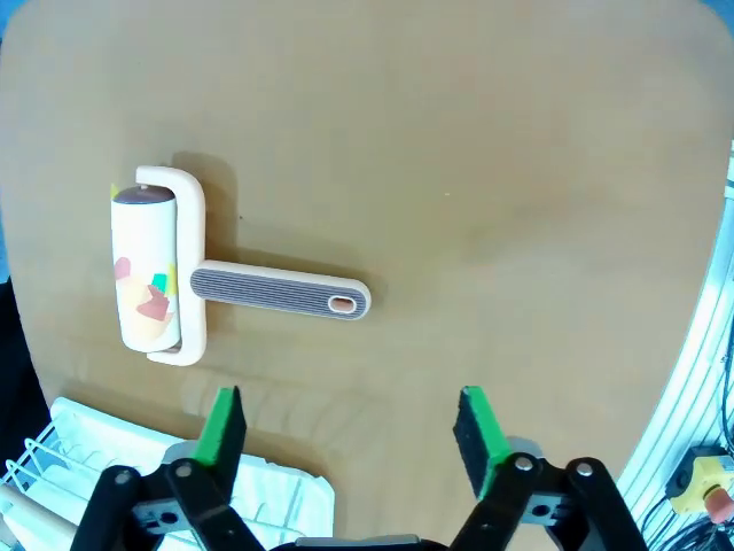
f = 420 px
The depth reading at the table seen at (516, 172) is two hundred twenty-three millimetres.
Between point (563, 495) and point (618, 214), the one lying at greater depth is point (618, 214).
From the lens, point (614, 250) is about two hundred thirty millimetres away.
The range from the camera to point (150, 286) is two hundred thirty-nine millimetres.
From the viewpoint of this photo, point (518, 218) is two hundred thirty-three millimetres away.
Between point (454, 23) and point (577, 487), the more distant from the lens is point (454, 23).
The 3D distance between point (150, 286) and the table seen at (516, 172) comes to two hundred thirty-two millimetres.
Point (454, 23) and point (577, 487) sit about two hundred twenty-three millimetres from each other.
